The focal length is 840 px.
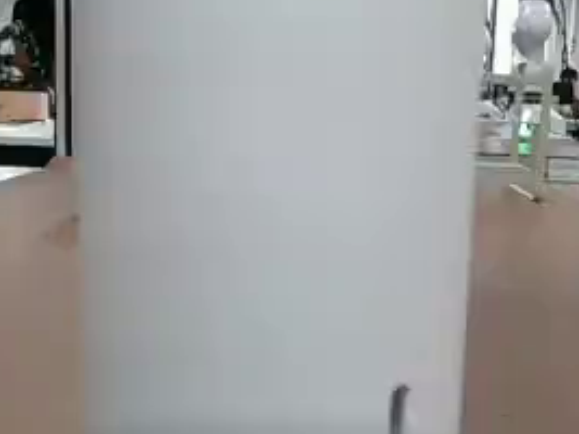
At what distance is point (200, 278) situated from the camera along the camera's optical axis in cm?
10.4

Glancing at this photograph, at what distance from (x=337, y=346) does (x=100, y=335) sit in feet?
0.109

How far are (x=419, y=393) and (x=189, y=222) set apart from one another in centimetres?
3.8

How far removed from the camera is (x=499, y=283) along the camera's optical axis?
594mm

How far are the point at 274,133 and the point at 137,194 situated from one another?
0.020 m

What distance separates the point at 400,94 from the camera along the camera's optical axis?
10.3 centimetres

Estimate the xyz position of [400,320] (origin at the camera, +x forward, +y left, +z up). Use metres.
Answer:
(0.108, -0.014, -0.013)

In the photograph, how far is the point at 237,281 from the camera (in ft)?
0.340

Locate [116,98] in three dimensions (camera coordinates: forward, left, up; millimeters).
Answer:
(108, 22, 15)

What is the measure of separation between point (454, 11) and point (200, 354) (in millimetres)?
54

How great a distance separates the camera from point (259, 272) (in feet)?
0.338

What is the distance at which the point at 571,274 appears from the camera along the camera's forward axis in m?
0.633

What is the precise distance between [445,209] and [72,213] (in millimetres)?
777

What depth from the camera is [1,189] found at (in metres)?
1.026

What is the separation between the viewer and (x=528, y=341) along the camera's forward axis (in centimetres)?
45.5

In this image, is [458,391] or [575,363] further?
[575,363]

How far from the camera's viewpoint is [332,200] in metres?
0.102

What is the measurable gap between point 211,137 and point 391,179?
0.023 metres

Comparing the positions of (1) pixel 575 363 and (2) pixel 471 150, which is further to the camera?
(1) pixel 575 363

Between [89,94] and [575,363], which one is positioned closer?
[89,94]

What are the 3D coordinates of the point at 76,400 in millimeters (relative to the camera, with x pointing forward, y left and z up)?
(357, 89, -77)
